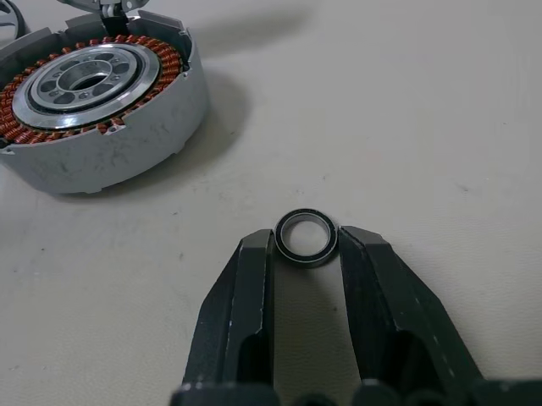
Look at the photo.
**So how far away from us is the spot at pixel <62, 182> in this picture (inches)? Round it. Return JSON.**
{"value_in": 5}

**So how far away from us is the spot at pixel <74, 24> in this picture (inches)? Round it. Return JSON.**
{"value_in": 6}

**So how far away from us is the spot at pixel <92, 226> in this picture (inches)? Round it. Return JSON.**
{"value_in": 5}

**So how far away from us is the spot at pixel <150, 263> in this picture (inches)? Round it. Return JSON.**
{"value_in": 4}

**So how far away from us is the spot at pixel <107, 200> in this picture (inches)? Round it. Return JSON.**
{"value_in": 5}

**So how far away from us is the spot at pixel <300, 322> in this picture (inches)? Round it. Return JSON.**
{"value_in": 4}

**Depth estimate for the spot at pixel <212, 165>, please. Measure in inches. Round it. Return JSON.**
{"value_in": 5}

